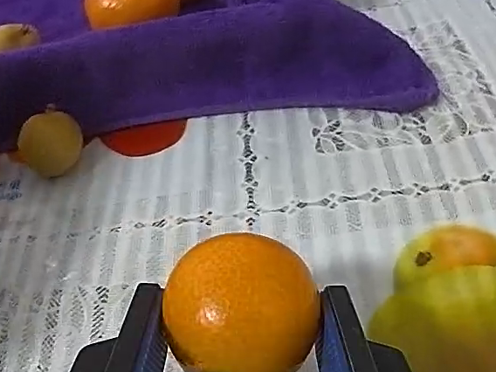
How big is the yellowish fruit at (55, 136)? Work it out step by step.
Actual span ≈ 2.5 cm
Edges: (31, 170), (70, 117)
Span in the image = √((70 - 31)² + (170 - 117)²) = 66 px
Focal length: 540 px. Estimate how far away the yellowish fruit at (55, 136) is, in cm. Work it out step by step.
Depth = focal length × actual span / span in the image = 540 × 2.5 / 66 = 20.5 cm
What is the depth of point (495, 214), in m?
0.155
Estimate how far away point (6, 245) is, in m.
0.178
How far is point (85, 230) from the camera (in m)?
0.178
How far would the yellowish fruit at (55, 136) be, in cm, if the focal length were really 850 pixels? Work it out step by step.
Depth = focal length × actual span / span in the image = 850 × 2.5 / 66 = 32.2 cm
